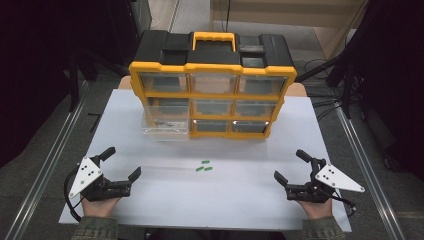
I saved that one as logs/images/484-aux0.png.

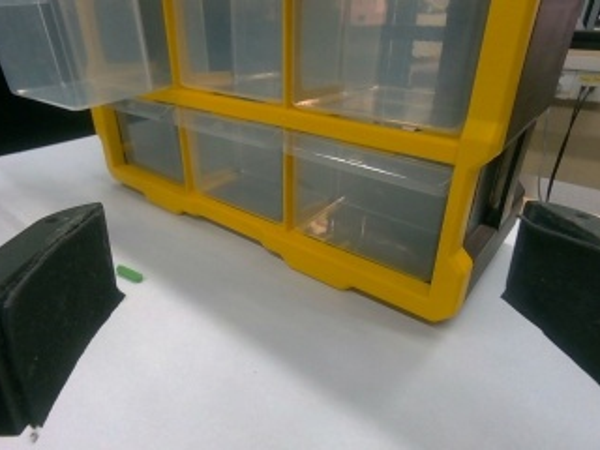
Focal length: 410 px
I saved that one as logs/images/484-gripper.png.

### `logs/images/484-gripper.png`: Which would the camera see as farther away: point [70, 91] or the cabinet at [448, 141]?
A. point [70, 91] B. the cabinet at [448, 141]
A. point [70, 91]

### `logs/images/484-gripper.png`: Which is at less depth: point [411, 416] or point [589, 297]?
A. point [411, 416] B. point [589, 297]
B. point [589, 297]

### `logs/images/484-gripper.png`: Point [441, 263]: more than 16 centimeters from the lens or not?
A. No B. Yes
B. Yes

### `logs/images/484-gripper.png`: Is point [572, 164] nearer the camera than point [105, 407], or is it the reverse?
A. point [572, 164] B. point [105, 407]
B. point [105, 407]

